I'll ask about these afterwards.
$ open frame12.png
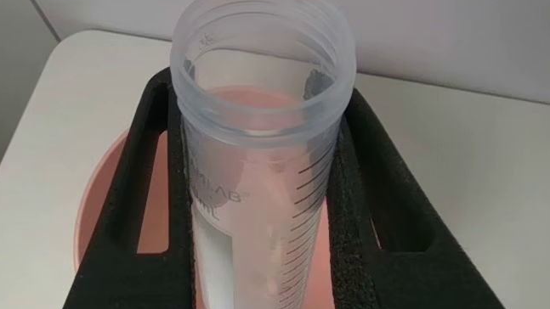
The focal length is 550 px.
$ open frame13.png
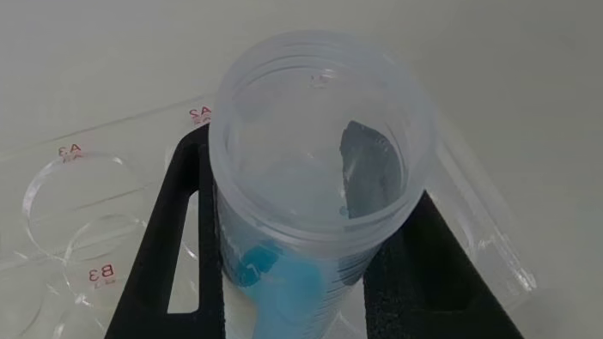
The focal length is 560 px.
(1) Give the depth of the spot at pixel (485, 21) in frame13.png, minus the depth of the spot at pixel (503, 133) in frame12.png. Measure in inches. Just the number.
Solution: -2.6
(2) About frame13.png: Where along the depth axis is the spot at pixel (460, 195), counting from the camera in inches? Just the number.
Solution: 9.5
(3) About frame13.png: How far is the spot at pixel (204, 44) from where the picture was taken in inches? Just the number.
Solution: 10.5
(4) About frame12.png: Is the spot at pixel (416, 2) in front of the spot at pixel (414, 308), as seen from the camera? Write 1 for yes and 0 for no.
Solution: 0
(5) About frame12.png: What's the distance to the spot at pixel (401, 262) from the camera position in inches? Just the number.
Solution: 3.2
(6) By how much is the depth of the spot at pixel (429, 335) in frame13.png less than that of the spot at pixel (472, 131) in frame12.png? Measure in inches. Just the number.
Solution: 11.3
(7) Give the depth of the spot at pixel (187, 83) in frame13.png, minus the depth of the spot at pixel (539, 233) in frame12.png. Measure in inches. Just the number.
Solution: -3.3
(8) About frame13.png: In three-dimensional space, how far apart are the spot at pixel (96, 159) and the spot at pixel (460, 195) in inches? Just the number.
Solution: 6.1
